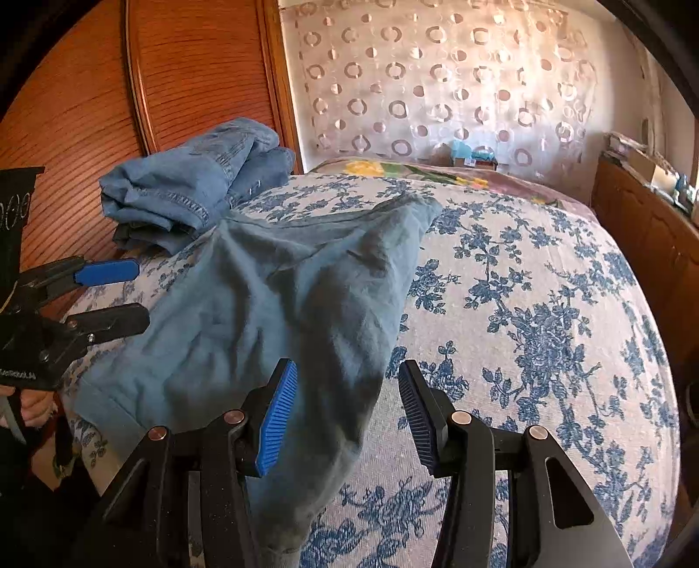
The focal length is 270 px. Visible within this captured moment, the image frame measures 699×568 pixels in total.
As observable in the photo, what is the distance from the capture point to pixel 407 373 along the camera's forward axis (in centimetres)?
10.4

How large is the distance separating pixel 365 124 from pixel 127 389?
7.527 ft

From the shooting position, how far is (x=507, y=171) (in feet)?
5.33

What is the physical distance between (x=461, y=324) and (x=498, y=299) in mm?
43

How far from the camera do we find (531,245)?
233 millimetres

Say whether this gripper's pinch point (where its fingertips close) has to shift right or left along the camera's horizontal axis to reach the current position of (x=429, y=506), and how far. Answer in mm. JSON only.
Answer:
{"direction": "right", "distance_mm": 37}

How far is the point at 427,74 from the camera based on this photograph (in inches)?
55.29

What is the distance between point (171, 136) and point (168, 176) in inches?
27.67

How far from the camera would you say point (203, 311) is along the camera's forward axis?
0.624ft

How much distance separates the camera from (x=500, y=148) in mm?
1555

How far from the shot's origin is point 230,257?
231 mm

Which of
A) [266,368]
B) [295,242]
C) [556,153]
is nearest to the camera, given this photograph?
[266,368]

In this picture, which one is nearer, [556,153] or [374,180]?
[374,180]

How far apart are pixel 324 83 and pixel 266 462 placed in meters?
2.45

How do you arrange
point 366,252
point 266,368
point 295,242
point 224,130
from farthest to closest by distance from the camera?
1. point 224,130
2. point 295,242
3. point 366,252
4. point 266,368

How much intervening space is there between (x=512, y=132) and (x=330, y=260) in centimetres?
210.1

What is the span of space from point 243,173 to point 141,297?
0.22 metres

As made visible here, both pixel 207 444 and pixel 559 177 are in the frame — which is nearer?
pixel 207 444

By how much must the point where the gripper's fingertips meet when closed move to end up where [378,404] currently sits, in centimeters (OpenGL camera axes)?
(1.6, -2.1, -0.9)

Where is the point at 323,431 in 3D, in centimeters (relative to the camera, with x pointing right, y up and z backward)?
(-1.1, -6.3, -11.6)

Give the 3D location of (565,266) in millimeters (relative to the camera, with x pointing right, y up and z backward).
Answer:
(218, 32, -204)

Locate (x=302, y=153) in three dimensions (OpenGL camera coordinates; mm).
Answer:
(-413, 1352, -2241)

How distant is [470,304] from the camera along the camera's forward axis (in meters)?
0.18

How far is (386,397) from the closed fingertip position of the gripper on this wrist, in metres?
0.03

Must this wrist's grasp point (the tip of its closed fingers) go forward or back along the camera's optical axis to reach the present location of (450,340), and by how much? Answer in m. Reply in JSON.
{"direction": "forward", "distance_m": 0.033}

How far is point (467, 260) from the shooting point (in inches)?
8.67
